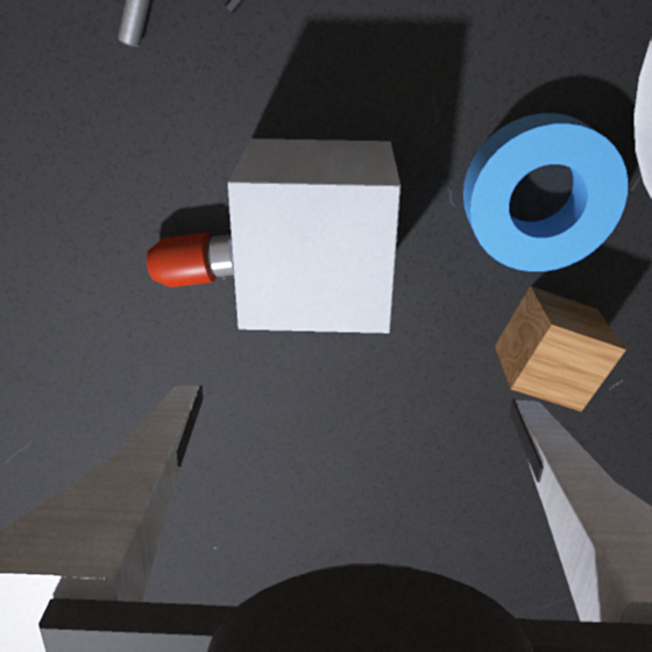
depth of the plug at pixel <191, 259>:
0.273 meters
pixel <148, 238>/the cube at pixel <314, 234> farther from lens:
pixel <148, 238>
pixel <253, 409> distance to camera:
0.342 meters
camera-to-pixel <104, 174> distance:
0.276 meters
estimated 3D distance, the cube at pixel <314, 234> to the plug at pixel <191, 259>:
0.073 meters
shallower of pixel <86, 384> and pixel <404, 234>:
pixel <404, 234>
pixel <418, 170> z distance from camera:
0.271 meters
depth to pixel <43, 381>:
0.337 meters
